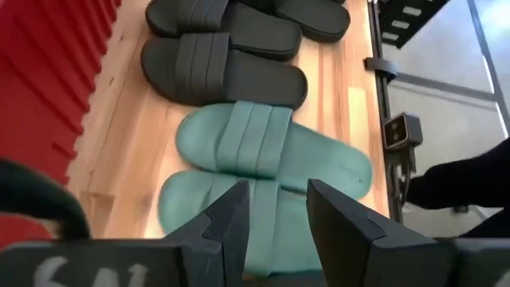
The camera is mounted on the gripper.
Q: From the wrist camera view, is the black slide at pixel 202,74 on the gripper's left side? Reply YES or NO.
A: YES
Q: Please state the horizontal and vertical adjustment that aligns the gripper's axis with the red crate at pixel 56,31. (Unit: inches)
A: 8.0 inches left; 3.0 inches up
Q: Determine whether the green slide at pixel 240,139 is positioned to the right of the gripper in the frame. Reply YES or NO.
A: NO
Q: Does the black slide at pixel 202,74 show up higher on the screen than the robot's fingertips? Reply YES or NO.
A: YES
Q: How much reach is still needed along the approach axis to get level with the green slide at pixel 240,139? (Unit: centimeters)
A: 19.2 centimeters
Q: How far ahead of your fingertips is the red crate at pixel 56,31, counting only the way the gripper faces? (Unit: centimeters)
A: 17.0 centimeters
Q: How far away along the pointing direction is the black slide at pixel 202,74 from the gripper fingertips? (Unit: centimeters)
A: 24.6 centimeters
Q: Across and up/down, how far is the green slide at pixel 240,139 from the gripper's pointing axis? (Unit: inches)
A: 1.2 inches left; 1.6 inches down
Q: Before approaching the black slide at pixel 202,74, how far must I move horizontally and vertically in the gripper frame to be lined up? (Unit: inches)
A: 3.2 inches left; 1.1 inches up
